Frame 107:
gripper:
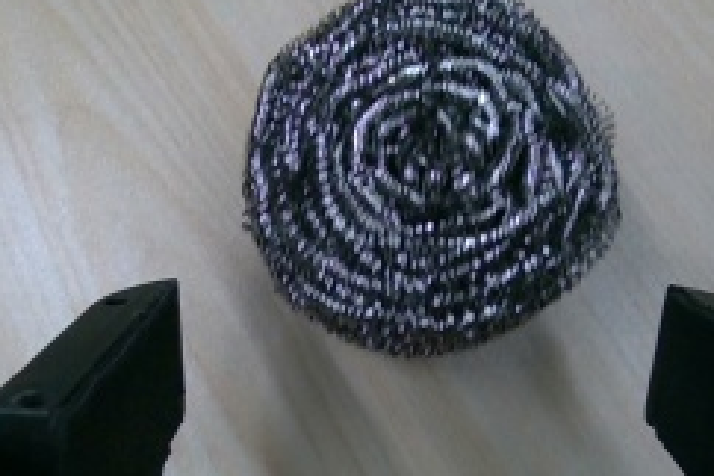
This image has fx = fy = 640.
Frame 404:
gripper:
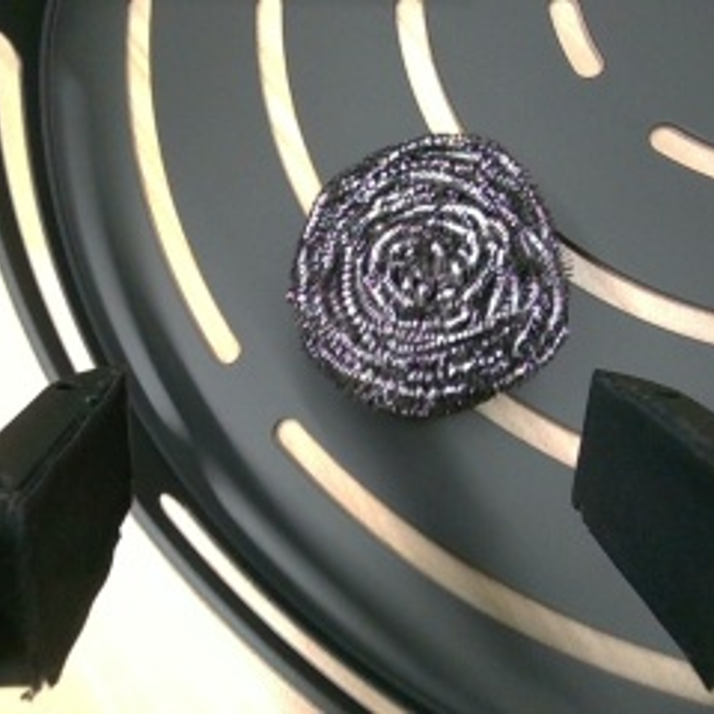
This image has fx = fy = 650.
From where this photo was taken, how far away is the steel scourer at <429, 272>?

The depth is 12.8 centimeters.

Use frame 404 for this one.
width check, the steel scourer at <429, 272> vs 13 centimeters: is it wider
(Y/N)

N

